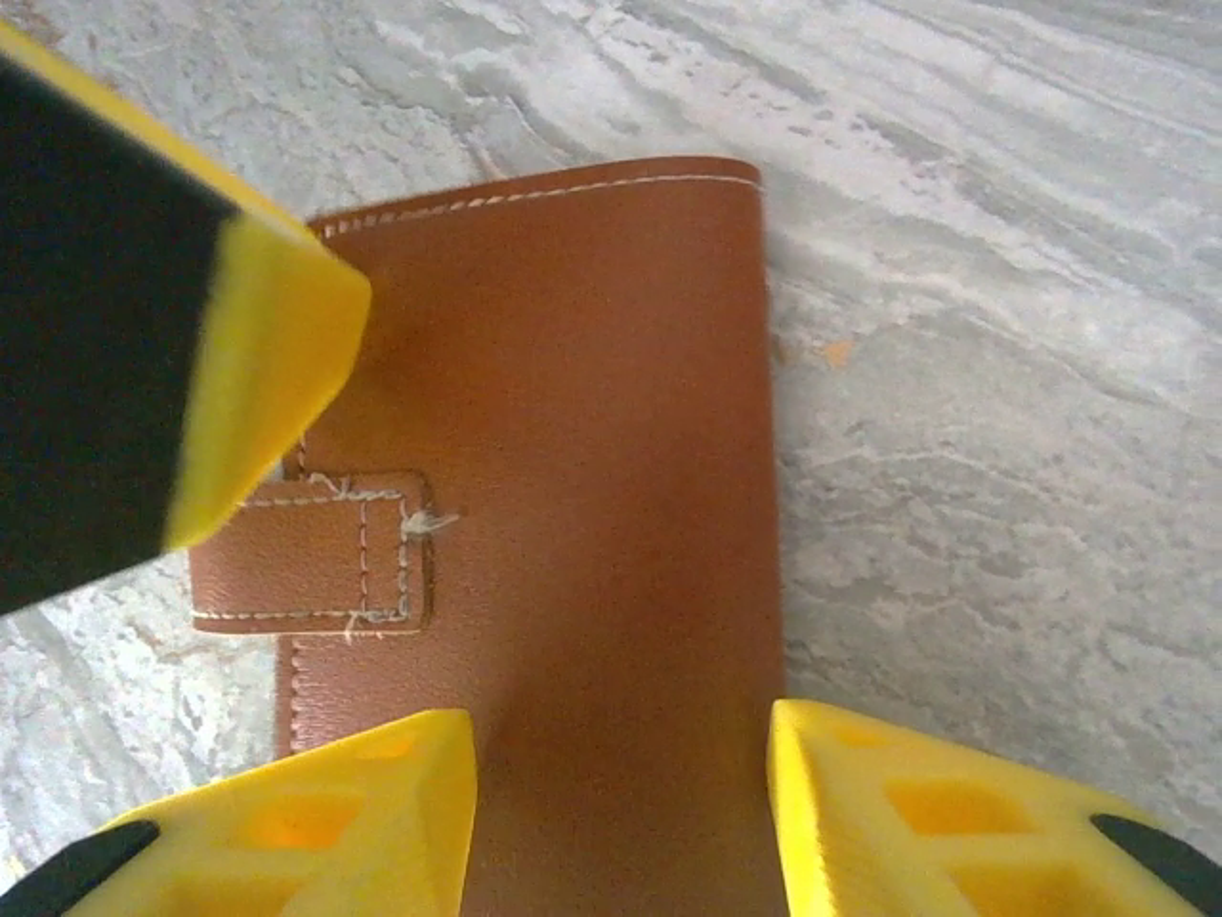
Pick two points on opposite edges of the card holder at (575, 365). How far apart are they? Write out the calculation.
Actual size ≈ 9.0 cm
Opposite edges: (189, 559), (777, 534)
Apparent size = sqrt((777 - 189)^2 + (559 - 534)^2) = 589 px
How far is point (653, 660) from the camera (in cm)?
10.0
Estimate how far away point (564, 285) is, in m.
0.105
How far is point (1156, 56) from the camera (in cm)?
9.9
